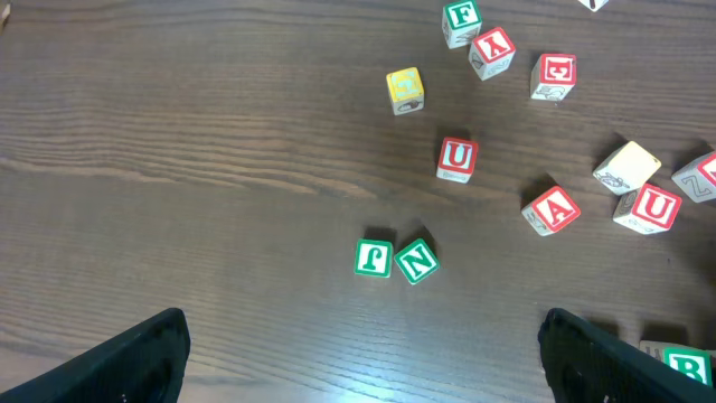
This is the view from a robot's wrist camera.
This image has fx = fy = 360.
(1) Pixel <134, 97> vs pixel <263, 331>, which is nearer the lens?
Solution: Pixel <263, 331>.
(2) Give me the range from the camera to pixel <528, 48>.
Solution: 364 mm.
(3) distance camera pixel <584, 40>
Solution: 358 mm.
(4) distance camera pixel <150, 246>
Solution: 381 mm.
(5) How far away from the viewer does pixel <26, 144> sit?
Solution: 432 mm.
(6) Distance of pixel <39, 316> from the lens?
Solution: 384 mm.
